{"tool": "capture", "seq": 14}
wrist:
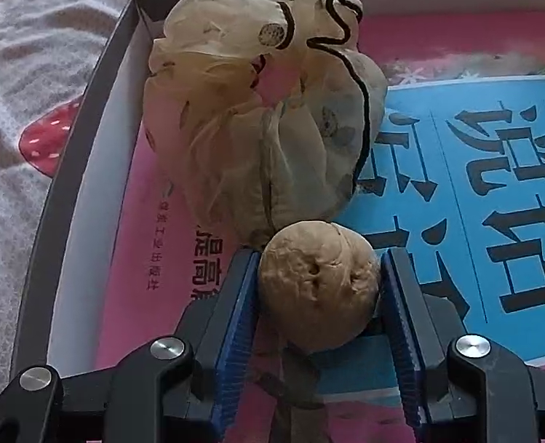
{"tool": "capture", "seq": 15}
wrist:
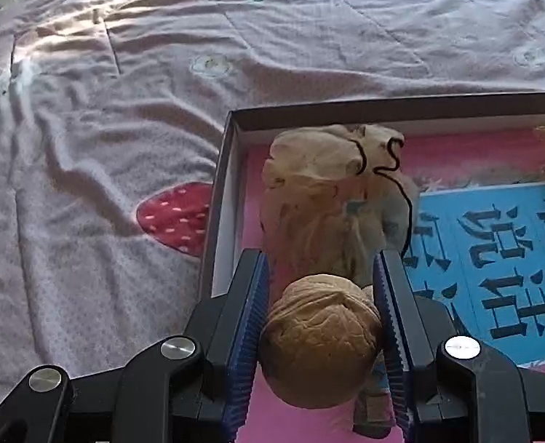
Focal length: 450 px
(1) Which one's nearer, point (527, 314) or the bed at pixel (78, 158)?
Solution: Point (527, 314)
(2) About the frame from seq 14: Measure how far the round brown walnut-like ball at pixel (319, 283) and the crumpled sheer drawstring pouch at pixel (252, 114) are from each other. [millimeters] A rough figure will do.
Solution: Approximately 58 millimeters
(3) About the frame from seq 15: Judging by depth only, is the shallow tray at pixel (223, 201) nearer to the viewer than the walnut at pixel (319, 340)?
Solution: No
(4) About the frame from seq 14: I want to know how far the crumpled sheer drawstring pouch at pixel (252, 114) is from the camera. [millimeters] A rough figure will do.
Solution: Approximately 136 millimeters
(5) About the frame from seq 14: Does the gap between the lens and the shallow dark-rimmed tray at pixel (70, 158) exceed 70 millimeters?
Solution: Yes
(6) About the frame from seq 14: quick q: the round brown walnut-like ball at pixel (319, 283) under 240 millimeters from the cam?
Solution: Yes
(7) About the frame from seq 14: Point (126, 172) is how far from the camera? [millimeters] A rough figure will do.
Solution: Approximately 169 millimeters
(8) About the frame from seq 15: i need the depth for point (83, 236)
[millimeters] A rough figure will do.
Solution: Approximately 266 millimeters
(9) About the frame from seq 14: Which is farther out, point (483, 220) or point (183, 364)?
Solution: Point (483, 220)
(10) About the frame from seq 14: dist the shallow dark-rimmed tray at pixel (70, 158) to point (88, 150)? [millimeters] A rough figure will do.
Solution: Approximately 10 millimeters
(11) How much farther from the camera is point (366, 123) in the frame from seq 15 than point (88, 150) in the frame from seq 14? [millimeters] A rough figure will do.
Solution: 129 millimeters
